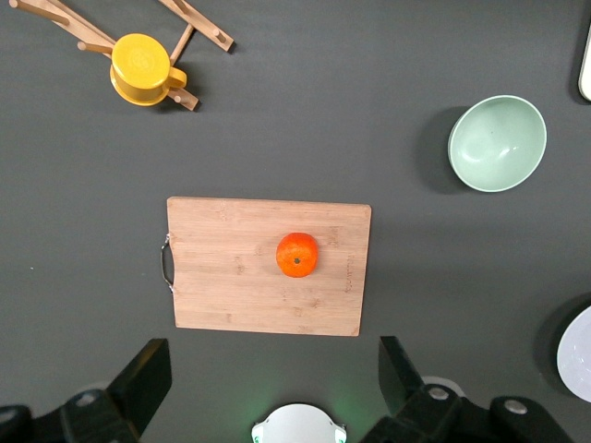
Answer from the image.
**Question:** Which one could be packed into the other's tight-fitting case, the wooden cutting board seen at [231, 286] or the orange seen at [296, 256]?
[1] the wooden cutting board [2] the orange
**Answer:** [2]

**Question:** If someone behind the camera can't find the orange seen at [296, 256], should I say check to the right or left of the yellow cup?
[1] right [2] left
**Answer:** [1]

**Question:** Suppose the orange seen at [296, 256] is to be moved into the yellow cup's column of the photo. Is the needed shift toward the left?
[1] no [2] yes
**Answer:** [2]

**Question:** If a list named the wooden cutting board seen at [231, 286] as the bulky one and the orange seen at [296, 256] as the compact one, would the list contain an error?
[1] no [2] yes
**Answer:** [1]

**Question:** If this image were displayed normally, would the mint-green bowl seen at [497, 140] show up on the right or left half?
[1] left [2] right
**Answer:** [2]

